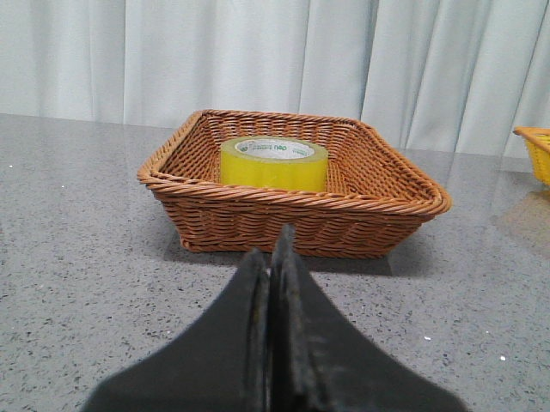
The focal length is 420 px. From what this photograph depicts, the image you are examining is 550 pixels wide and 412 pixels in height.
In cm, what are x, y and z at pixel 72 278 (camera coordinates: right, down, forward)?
(-14.2, 6.4, 29.7)

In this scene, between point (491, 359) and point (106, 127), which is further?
point (106, 127)

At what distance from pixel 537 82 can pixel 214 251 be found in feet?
2.35

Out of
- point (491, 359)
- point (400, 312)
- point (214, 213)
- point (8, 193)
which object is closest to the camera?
point (491, 359)

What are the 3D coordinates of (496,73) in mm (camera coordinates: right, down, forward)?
(393, -203, 758)

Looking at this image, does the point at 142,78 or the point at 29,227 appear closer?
the point at 29,227

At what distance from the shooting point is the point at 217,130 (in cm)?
60.5

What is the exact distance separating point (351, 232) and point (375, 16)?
52.3 centimetres

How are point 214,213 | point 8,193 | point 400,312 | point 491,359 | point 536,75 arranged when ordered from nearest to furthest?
point 491,359, point 400,312, point 214,213, point 8,193, point 536,75

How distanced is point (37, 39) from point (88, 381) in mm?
692

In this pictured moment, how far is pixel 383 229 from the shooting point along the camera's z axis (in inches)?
12.64

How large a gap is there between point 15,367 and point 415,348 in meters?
0.22

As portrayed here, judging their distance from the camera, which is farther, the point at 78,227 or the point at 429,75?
the point at 429,75

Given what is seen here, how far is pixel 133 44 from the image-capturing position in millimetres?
728

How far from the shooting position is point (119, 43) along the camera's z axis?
0.73 metres

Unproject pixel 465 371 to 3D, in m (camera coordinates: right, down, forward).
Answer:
(0.108, 0.105, 0.243)

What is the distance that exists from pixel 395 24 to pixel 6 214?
24.93 inches

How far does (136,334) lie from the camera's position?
0.25 meters

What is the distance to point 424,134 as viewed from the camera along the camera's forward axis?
79.9 centimetres

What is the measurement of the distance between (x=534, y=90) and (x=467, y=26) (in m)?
0.18

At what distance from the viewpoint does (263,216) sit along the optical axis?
31.4cm

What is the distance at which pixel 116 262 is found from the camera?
32.3cm

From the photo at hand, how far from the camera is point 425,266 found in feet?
1.18
